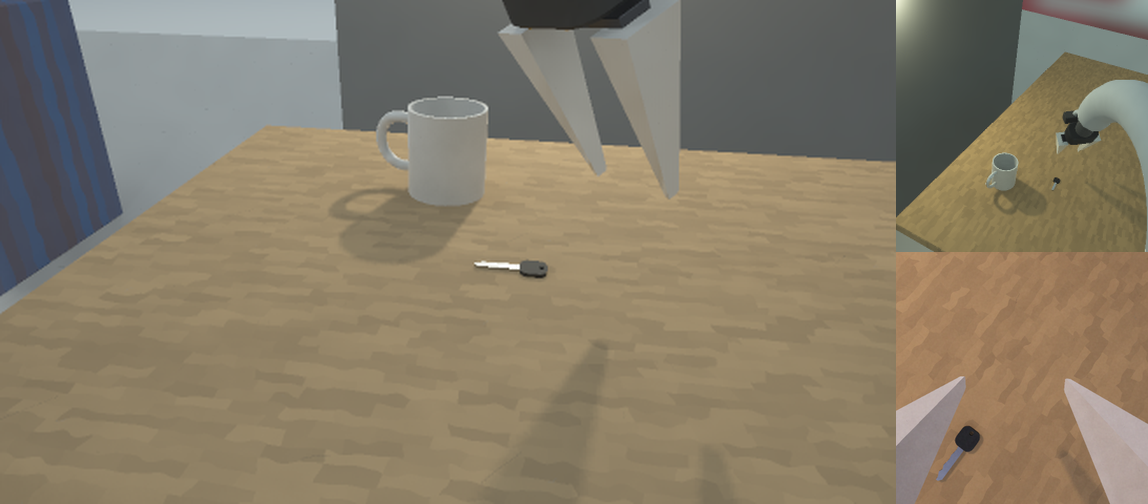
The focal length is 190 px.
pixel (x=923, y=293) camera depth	19.1 cm
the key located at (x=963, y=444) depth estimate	18.4 cm
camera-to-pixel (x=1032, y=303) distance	20.9 cm
